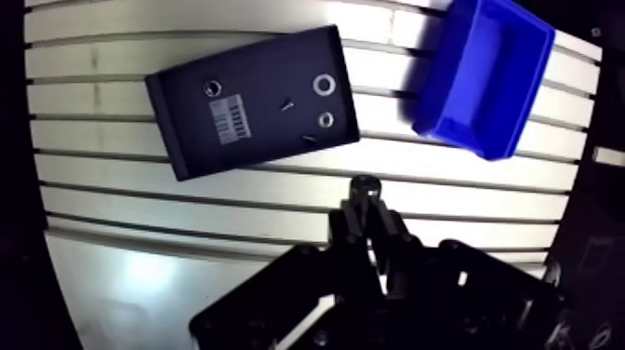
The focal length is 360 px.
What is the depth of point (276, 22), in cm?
35.5
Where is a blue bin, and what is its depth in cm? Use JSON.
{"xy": [445, 70], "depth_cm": 32.7}
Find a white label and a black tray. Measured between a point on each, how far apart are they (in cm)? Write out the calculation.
White label: at (231, 118), depth ≈ 38.8 cm
Black tray: at (270, 143), depth ≈ 39.9 cm
Offset in the image plane ≈ 5.1 cm
Depth offset = 39.9 - 38.8 = 1.1 cm
Distance = √(offset in the image plane² + depth offset²) = √(5.1² + 1.1²) = 5.2 cm
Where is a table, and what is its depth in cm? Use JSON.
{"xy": [279, 208], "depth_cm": 44.1}
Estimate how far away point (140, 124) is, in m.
0.396
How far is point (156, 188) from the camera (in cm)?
42.7
